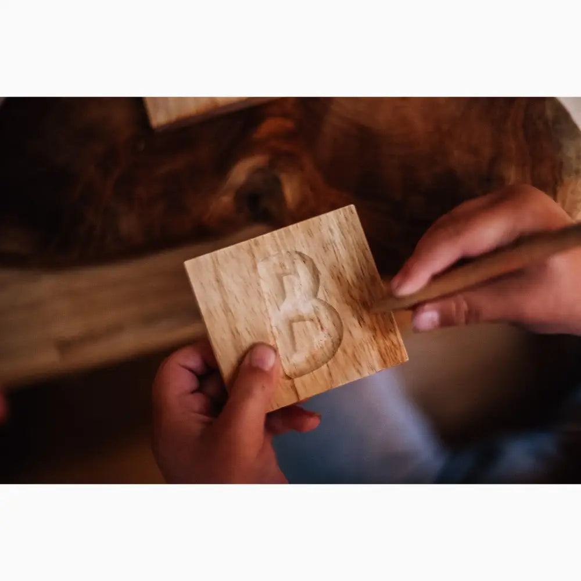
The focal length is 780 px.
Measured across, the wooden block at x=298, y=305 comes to 8 cm.
